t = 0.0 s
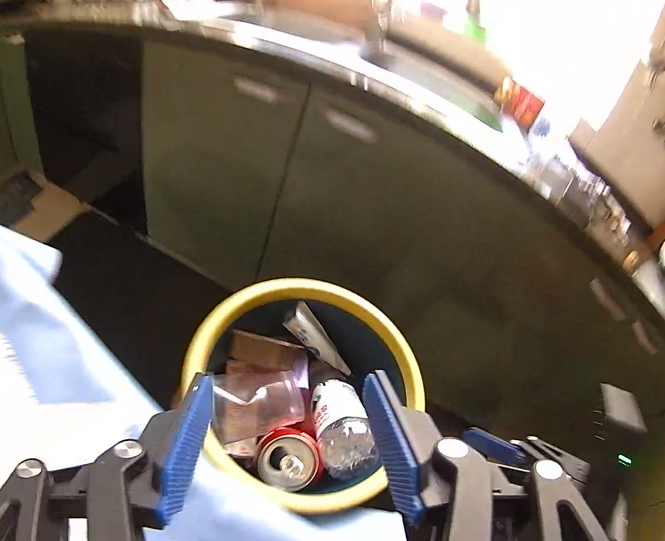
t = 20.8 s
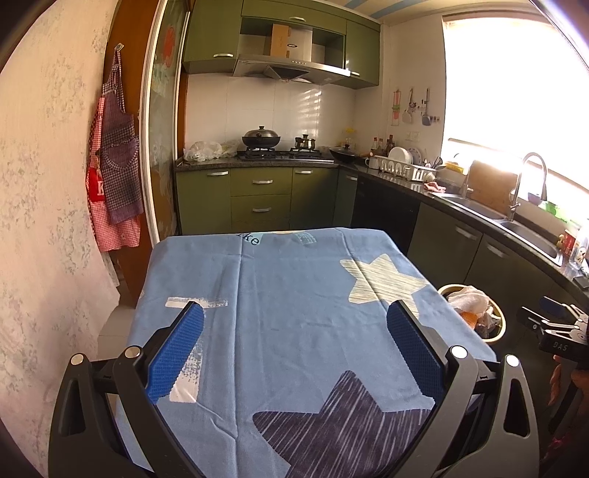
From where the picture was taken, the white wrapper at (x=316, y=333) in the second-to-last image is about 39 cm away.
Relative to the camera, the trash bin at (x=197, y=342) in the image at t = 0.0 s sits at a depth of 30 cm.
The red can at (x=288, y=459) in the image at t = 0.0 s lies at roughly 29 cm from the camera.
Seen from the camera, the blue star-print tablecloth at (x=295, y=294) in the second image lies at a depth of 42 cm.
